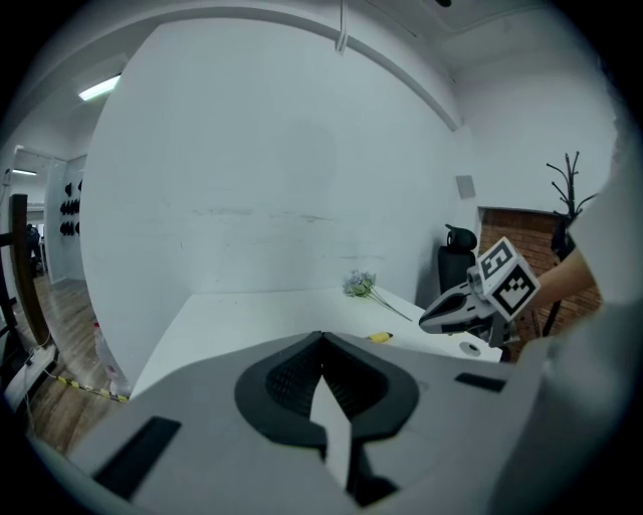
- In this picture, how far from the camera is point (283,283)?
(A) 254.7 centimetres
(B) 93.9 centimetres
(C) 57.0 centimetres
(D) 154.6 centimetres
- (C)
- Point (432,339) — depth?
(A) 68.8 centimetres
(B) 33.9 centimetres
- (B)
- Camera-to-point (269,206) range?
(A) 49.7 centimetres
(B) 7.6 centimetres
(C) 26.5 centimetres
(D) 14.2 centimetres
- (A)
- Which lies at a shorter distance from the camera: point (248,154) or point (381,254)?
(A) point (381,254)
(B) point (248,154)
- (B)
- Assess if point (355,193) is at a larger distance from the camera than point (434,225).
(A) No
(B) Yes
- (A)
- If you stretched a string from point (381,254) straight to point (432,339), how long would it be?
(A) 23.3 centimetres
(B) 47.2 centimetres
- (B)
